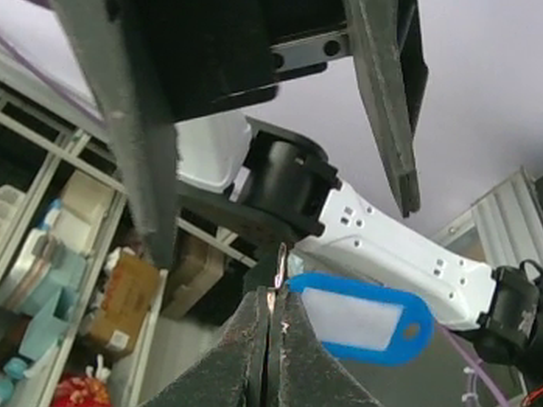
At what distance from the camera does point column 117, row 97 appear?
155 mm or so.
At what distance from the camera does point column 526, row 365 appear?
634 mm or so.
At what distance from the camera does point column 28, row 328 appear?
2239 mm or so.
At what distance from the camera does point column 114, row 252 appear?
2589 mm or so.
At what distance from the camera does point column 81, row 406 appear?
2029 mm or so.
At what distance from the camera does point column 232, row 387 appear?
86 mm or so.
